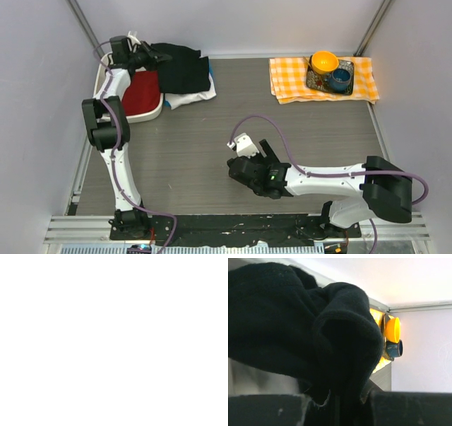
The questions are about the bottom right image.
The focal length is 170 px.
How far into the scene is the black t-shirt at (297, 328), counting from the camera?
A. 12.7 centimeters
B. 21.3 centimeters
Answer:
A
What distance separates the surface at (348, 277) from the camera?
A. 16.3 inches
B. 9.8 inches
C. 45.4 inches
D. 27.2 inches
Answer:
A
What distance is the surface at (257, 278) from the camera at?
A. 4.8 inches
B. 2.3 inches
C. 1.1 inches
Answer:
A
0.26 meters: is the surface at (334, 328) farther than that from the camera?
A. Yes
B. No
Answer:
B
